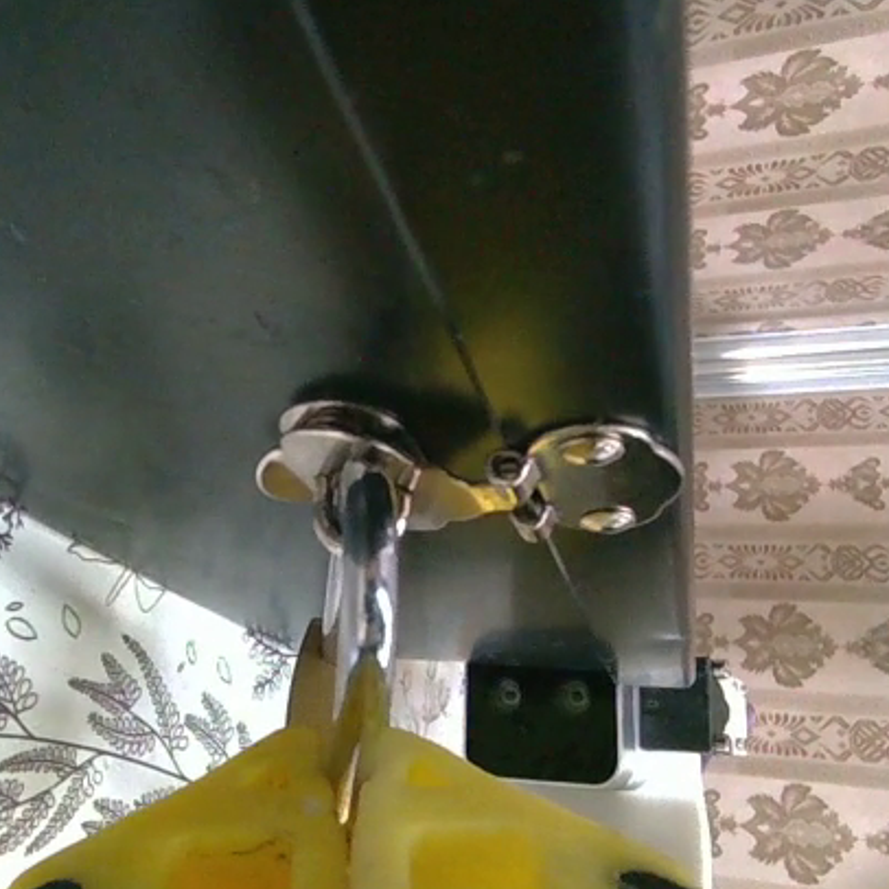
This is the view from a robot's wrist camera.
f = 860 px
The forward distance from the fingertips along the gripper's pointing direction to the clasp at 351,447 is 0.9 cm.
Measured from the fingertips, the shackle at 368,563 is 2.8 cm away.
